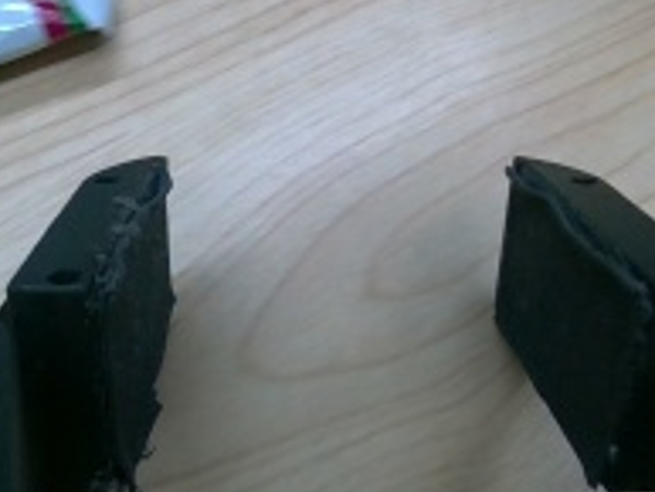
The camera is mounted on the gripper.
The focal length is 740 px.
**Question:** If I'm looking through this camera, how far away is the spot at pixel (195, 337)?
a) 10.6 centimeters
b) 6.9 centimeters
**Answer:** a

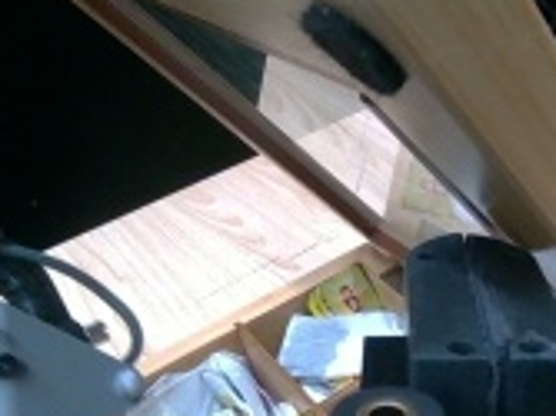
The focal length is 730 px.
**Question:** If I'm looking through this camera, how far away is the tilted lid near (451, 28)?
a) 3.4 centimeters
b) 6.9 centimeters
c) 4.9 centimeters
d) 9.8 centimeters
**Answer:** b

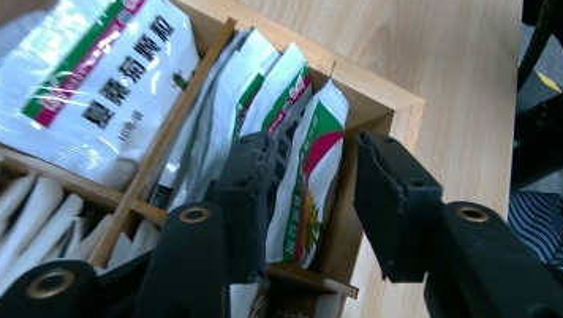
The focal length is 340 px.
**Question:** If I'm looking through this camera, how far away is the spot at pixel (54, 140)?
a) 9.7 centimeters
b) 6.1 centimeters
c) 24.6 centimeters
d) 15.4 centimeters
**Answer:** a

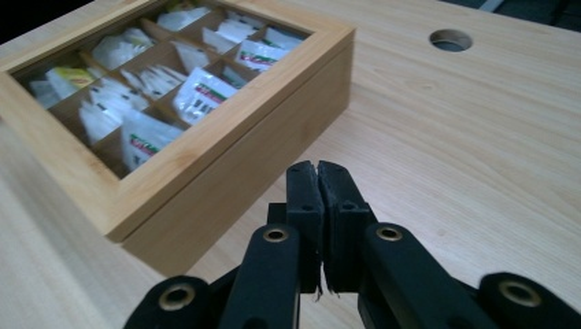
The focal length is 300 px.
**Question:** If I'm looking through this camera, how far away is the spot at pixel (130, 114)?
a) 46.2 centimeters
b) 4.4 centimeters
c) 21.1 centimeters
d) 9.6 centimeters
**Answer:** c

